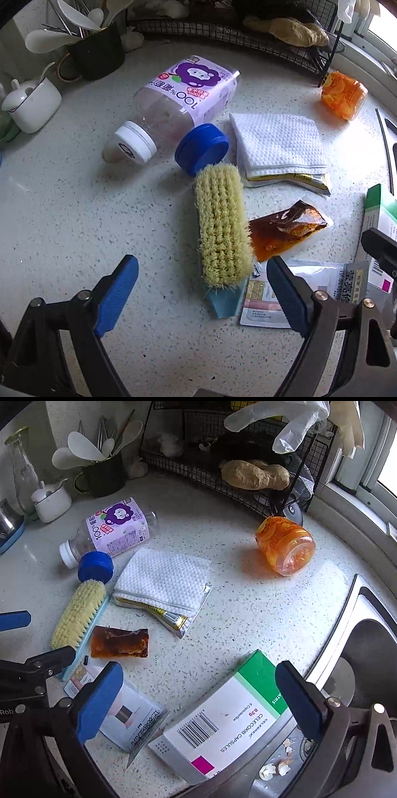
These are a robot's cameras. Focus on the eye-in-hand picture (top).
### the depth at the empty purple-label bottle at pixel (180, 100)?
12.9cm

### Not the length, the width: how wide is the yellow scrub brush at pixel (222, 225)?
3.4cm

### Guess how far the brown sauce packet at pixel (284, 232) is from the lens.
13.7cm

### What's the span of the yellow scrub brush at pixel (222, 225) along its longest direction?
8.9cm

